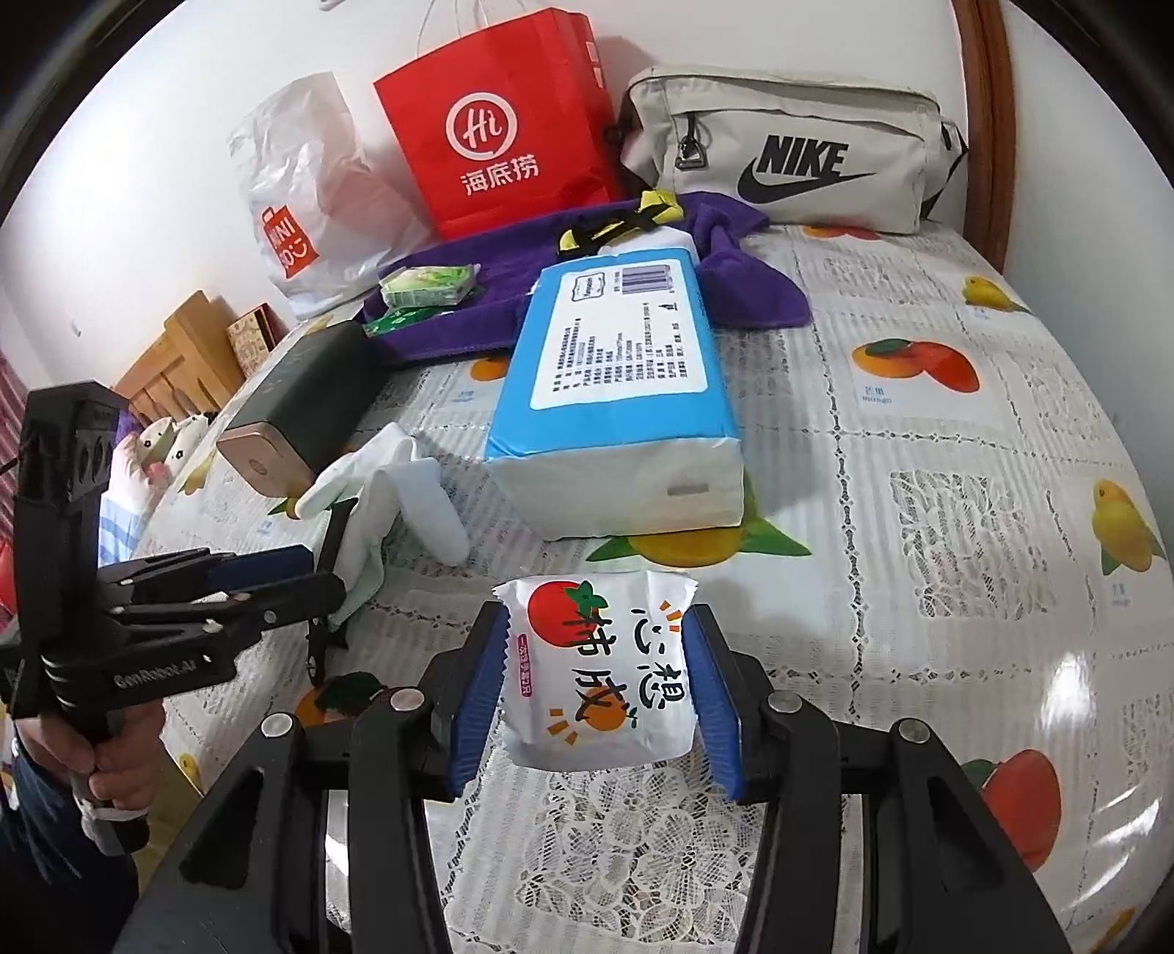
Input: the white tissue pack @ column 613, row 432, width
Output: 83 mm
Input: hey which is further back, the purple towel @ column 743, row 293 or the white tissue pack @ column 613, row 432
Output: the purple towel
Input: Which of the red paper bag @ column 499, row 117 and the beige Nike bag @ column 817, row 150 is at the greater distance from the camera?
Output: the red paper bag
